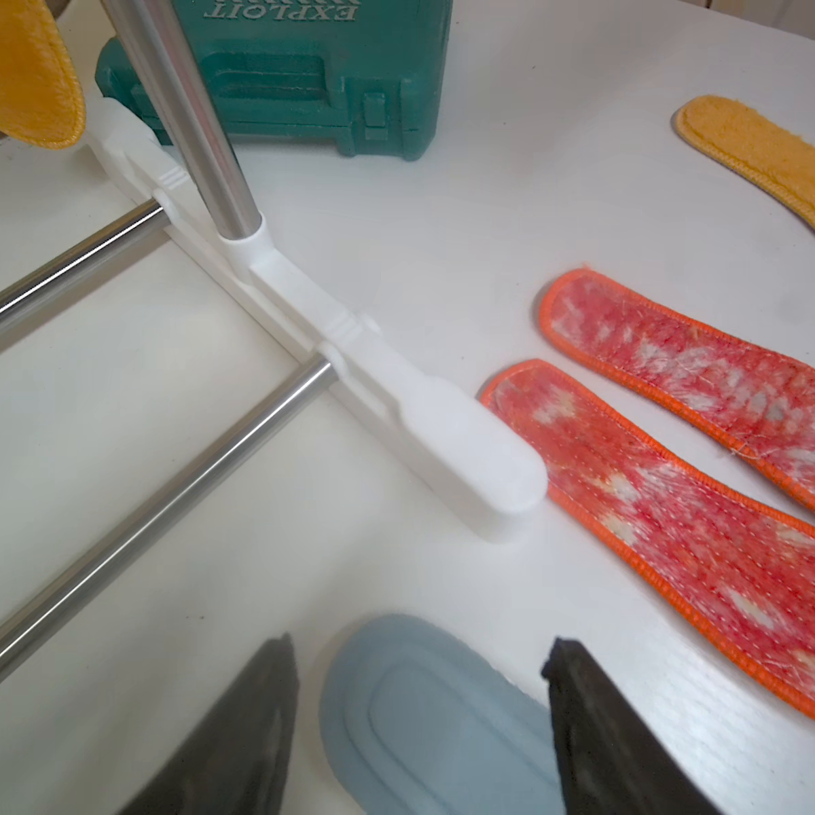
How far must you still advance to be level with the red-orange insole located at (802, 612)? Answer in millimetres. Number only.
Answer:
76
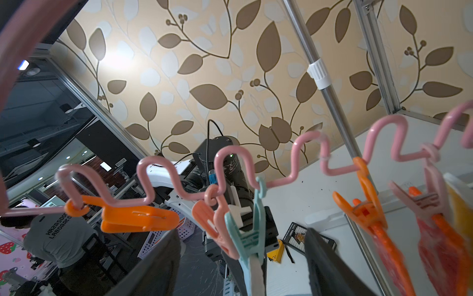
How far must you still advance to be level with the teal clip located at (248, 242)? Answer in millimetres. Number only.
Answer:
12
